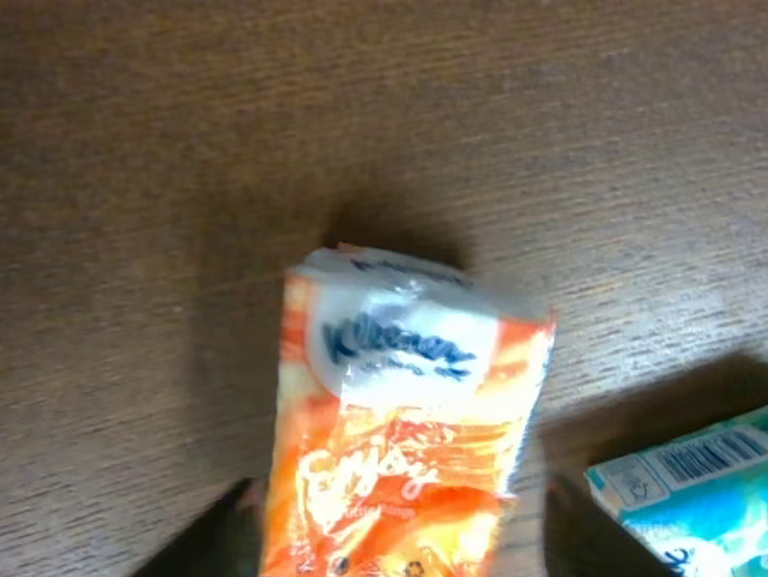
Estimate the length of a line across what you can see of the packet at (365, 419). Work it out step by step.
True size ~ 5.2 cm
Opposite edges: (277, 409), (522, 438)
Size in the image = sqrt((522 - 277)**2 + (438 - 409)**2) = 247 px
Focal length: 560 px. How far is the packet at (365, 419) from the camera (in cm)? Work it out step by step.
Depth = focal length * true size / size in the image = 560 * 5.2 / 247 = 11.8 cm
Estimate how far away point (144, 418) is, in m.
0.136
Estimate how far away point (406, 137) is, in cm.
12.4
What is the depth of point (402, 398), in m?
0.112
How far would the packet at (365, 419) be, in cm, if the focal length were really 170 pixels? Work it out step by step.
Depth = focal length * true size / size in the image = 170 * 5.2 / 247 = 3.6 cm
